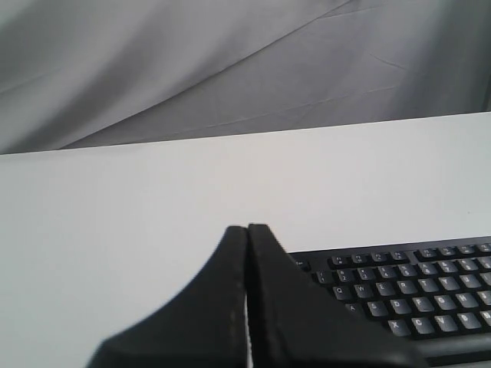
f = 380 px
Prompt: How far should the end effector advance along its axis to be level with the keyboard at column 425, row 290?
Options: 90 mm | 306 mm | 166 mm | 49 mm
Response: 166 mm

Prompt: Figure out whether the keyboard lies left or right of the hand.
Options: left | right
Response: right

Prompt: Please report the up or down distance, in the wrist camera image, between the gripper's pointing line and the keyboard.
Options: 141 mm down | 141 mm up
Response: 141 mm down

